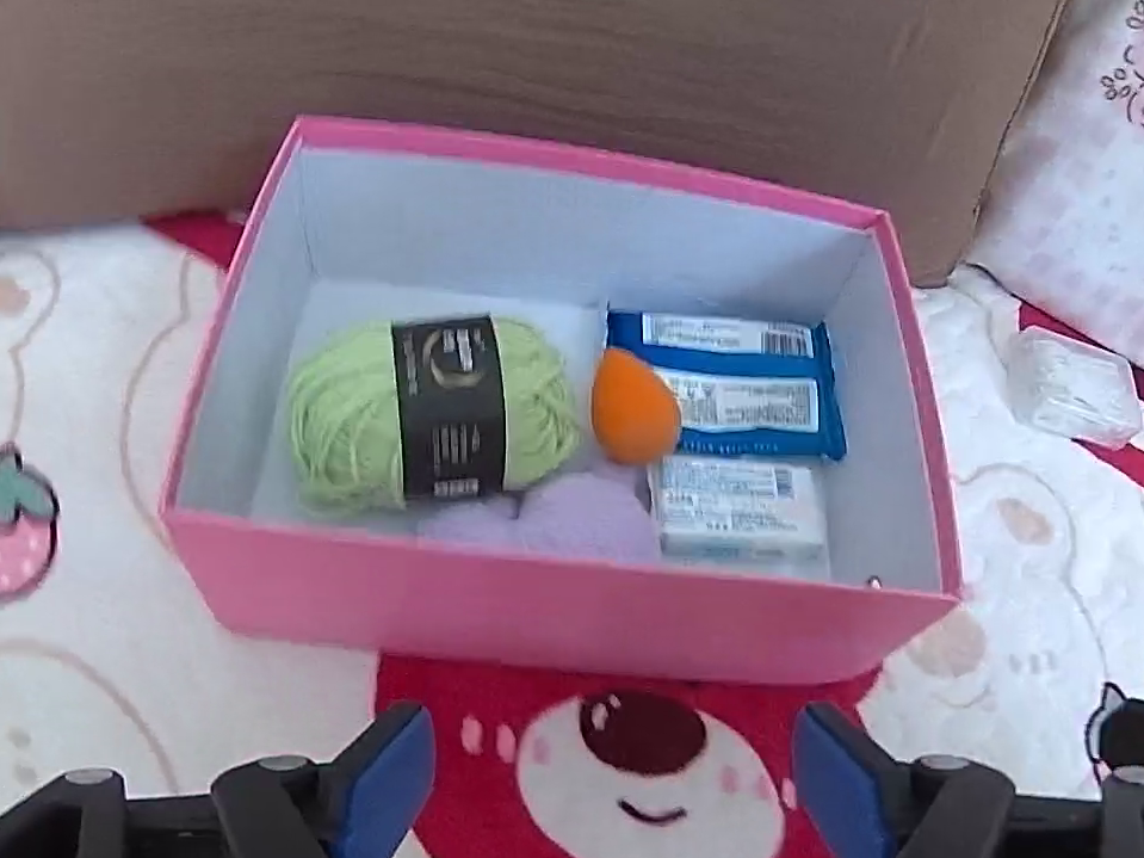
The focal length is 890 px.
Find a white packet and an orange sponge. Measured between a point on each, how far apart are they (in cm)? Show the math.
White packet: pixel (741, 511), depth ≈ 41.1 cm
Orange sponge: pixel (634, 406), depth ≈ 39.5 cm
Gap across the image ≈ 6.9 cm
Depth gap = 41.1 - 39.5 = 1.6 cm
Distance = √(gap across the image² + depth gap²) = √(6.9² + 1.6²) = 7.1 cm
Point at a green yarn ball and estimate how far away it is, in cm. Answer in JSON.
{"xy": [431, 415], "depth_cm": 34.7}
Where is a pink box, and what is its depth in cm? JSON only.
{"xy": [550, 618], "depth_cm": 32.8}
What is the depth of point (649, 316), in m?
0.455
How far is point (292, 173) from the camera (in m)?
0.370
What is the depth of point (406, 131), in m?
0.368
